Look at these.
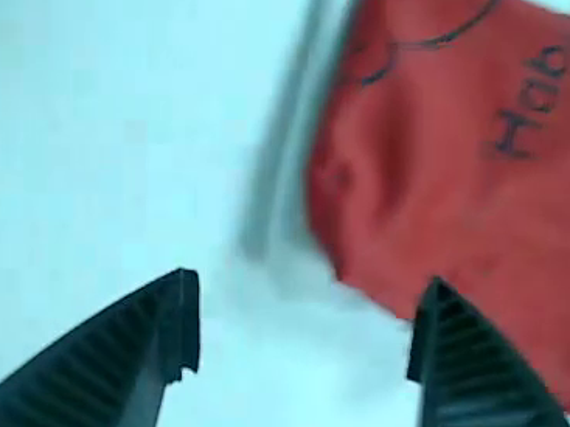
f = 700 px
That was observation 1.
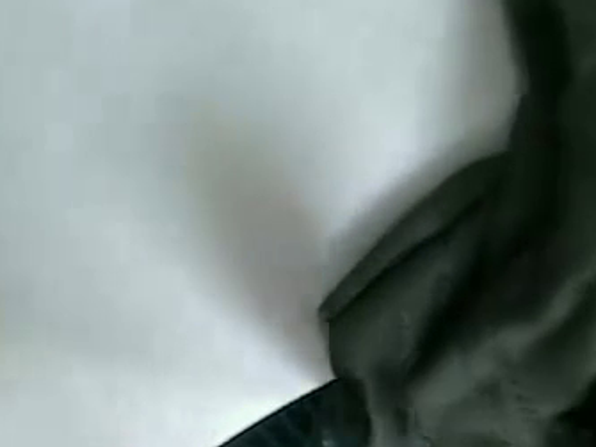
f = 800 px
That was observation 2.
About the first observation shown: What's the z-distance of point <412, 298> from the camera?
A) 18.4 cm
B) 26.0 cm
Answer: B) 26.0 cm
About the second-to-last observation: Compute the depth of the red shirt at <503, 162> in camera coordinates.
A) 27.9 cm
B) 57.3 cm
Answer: A) 27.9 cm
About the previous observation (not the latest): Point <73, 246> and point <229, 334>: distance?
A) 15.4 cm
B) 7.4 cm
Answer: B) 7.4 cm
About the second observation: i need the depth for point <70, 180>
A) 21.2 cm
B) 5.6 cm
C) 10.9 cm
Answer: C) 10.9 cm
